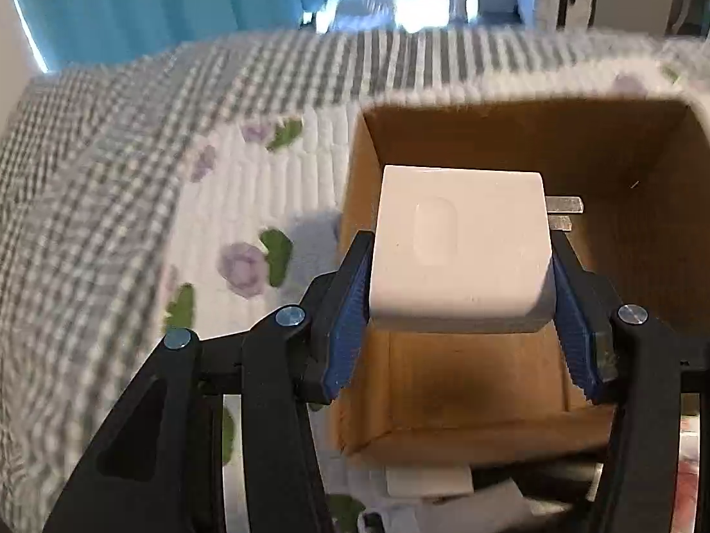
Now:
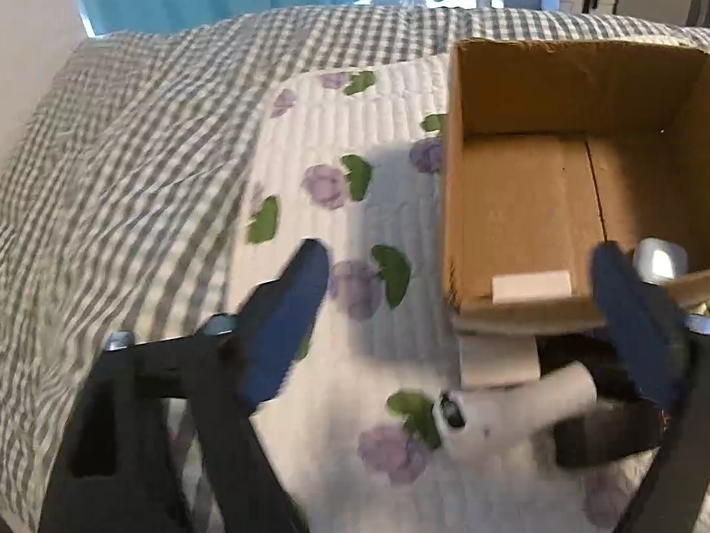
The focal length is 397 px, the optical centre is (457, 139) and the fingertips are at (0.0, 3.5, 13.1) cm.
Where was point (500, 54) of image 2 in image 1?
[420, 120]
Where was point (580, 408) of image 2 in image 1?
[509, 523]
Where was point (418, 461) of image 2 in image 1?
out of view
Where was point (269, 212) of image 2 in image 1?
[185, 303]
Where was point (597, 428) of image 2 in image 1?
out of view
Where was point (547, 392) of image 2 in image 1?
[472, 512]
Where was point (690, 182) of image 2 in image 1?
[661, 256]
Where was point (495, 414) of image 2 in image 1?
out of view
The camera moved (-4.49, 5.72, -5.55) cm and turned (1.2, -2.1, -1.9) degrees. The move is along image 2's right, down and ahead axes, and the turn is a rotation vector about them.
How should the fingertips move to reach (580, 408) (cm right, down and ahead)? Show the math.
In image 1: (509, 523)
Lens distortion: too large to triangulate
Estimated depth ≈ 19.0 cm
Right of the camera ≈ 7.4 cm
Down from the camera ≈ 16.1 cm
From the fingertips = (right, down, depth) - fingertips = (7.4, 16.1, 19.0) - (0.0, 3.5, 13.1) = (7.4, 12.6, 5.9) cm
Would the fingertips close on that exact spot? no
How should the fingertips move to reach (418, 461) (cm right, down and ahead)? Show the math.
In image 1: out of view, so can't triangulate
Estimated depth ≈ 18.1 cm
Right of the camera ≈ -2.4 cm
Down from the camera ≈ 19.5 cm
From the fingertips = (right, down, depth) - fingertips = (-2.4, 19.5, 18.1) - (0.0, 3.5, 13.1) = (-2.4, 16.0, 5.0) cm
Would the fingertips close on that exact spot? no
